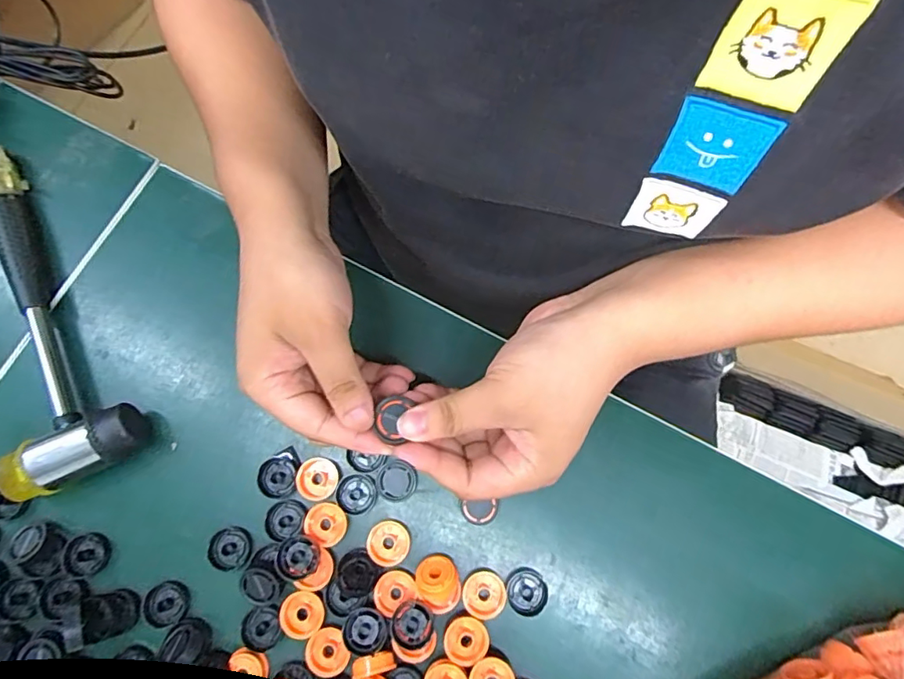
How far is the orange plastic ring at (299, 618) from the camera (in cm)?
31.5
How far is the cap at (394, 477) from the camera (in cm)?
33.7
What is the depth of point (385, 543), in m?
0.326
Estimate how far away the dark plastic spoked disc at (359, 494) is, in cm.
33.6
